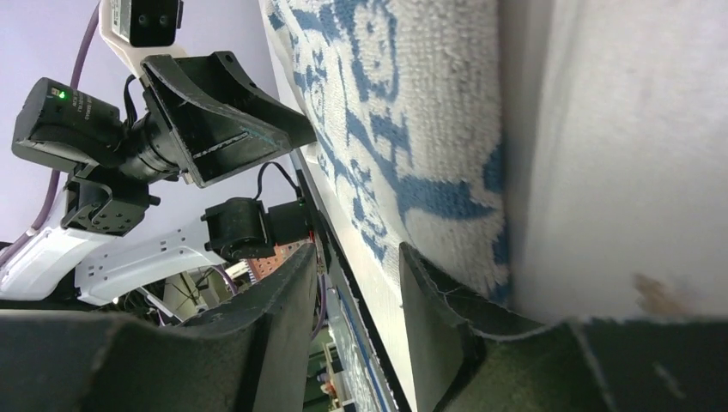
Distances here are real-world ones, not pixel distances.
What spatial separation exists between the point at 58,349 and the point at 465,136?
75mm

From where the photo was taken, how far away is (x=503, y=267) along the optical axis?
0.082 meters

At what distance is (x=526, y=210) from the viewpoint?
0.071 meters

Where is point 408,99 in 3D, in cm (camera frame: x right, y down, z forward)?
(1.2, -2.9, 10.0)

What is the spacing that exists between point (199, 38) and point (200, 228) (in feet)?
1.235

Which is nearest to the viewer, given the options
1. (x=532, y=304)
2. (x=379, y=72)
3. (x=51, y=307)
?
(x=532, y=304)

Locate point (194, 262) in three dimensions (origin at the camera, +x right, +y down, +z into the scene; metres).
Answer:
(-0.234, 0.076, 0.516)

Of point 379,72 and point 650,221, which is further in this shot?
point 379,72

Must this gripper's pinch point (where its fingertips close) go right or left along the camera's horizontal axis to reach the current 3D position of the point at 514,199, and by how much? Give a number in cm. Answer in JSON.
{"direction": "right", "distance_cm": 3.2}

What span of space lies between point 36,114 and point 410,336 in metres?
0.319

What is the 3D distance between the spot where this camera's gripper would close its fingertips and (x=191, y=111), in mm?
199

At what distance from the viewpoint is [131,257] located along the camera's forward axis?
51.0cm

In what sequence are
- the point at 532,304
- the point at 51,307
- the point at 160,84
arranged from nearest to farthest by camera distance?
the point at 532,304, the point at 160,84, the point at 51,307

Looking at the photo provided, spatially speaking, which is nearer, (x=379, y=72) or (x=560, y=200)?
(x=560, y=200)

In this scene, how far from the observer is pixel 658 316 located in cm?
5.2

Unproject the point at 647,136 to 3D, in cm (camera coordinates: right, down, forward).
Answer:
(3.7, -0.9, 4.7)

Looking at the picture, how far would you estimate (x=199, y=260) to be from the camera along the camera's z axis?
0.515 metres

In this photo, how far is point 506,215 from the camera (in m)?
0.077

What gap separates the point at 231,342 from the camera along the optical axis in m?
0.051

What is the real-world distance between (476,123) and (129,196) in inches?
14.77

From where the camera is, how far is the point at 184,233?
0.519 m

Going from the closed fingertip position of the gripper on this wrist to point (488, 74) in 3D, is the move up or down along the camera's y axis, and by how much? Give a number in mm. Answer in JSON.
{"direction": "up", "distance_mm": 42}

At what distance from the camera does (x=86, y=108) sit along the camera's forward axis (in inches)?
11.64

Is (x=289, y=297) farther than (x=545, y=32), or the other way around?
(x=289, y=297)

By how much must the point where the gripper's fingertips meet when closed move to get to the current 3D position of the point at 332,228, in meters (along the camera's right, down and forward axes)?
(-0.033, 0.009, 0.293)

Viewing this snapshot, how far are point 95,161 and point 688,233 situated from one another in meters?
0.374
